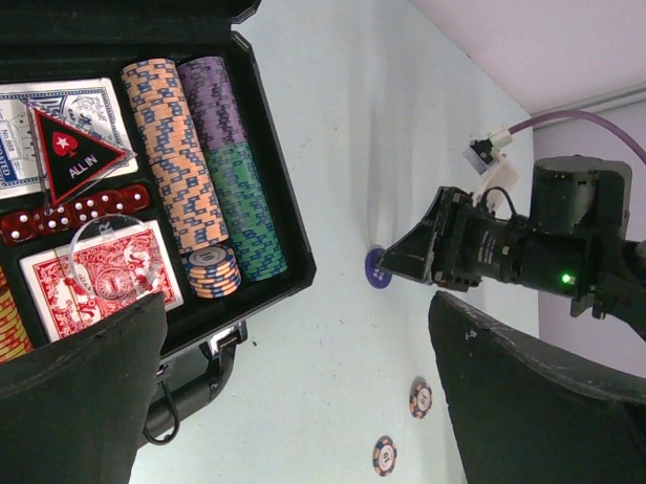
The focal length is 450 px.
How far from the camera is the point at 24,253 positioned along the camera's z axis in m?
0.256

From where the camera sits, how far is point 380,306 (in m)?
0.530

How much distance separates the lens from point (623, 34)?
0.717 m

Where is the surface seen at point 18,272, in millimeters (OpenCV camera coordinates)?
(-178, 18, 252)

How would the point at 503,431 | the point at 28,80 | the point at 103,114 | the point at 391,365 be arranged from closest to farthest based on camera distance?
1. the point at 503,431
2. the point at 28,80
3. the point at 103,114
4. the point at 391,365

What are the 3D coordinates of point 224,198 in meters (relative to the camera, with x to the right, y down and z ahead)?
(-0.077, -0.034, 0.350)

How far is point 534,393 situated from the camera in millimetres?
83

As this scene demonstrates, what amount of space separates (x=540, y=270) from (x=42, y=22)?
41.1 cm

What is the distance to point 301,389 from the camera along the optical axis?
431 mm

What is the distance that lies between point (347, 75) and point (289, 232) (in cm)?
24.2

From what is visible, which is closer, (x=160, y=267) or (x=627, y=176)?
(x=160, y=267)

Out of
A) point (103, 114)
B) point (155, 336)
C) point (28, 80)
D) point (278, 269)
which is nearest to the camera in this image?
point (155, 336)

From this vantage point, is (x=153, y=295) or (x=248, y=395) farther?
(x=248, y=395)

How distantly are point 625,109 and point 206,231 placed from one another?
895 mm

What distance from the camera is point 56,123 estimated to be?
0.875 ft

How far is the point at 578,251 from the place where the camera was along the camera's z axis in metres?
0.386

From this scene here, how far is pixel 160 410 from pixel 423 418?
36.9cm

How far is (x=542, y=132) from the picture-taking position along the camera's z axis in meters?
0.980

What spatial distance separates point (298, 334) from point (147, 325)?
315 millimetres

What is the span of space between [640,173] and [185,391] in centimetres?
88.8

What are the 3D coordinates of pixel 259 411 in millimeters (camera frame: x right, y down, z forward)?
(-57, 149, 394)

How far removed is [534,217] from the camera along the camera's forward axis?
0.400 metres

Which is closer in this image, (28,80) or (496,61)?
(28,80)
